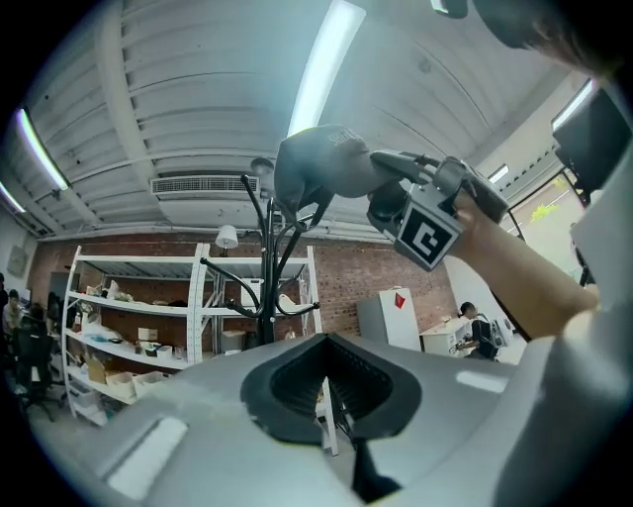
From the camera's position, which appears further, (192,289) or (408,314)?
(408,314)

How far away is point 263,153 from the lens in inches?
41.55

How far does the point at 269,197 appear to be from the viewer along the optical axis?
1727mm

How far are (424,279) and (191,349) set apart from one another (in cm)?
352.7

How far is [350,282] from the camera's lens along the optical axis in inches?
80.12

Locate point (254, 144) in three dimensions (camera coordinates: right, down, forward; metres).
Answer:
(-0.582, -1.018, 1.108)

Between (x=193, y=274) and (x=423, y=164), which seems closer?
(x=423, y=164)

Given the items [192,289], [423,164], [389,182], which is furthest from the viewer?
[192,289]

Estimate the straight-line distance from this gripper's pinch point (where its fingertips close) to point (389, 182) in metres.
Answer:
0.192

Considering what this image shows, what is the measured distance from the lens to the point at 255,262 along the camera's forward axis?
115.4 cm

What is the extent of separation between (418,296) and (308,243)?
2.195 metres

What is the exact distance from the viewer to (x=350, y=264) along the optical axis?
7.069ft

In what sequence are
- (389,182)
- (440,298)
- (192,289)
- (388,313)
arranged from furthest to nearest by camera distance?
(440,298)
(388,313)
(192,289)
(389,182)

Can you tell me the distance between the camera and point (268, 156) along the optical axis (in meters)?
1.093

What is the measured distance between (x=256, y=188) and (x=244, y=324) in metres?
1.400

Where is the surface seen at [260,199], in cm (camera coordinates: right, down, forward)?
(-65.2, -63.4, 155.3)

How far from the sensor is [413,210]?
0.351 ft

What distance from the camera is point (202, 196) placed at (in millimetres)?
1245

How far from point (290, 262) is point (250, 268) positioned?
0.376m

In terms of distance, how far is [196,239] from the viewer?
1603mm

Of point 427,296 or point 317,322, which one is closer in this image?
point 317,322

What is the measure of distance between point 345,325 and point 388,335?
0.590 meters

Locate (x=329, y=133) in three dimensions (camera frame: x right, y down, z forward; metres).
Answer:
(0.017, -0.192, 0.194)

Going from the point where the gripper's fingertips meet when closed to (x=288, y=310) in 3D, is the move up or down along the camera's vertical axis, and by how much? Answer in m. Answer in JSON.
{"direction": "down", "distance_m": 0.384}

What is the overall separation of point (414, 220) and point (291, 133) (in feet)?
3.548

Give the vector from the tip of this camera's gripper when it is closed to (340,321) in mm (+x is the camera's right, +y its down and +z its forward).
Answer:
(268, 769, 1663)

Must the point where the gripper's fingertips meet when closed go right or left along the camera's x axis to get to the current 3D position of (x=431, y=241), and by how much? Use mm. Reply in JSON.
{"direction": "right", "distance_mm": 83}
